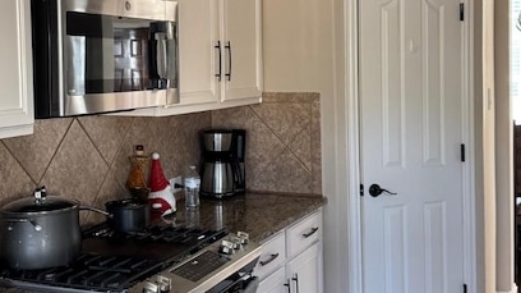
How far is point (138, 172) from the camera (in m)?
3.264
